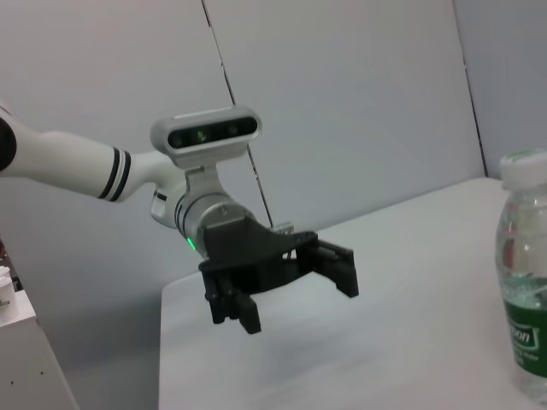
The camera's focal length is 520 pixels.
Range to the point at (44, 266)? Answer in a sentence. The scene depth at the point at (44, 266) is 81.6cm.
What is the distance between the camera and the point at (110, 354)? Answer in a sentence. From where the picture was taken, the point at (110, 354) is about 87.1cm away.
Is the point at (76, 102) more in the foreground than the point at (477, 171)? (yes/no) yes
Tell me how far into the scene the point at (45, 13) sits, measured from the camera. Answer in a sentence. The distance from the camera to the point at (45, 13) is 75.0cm.
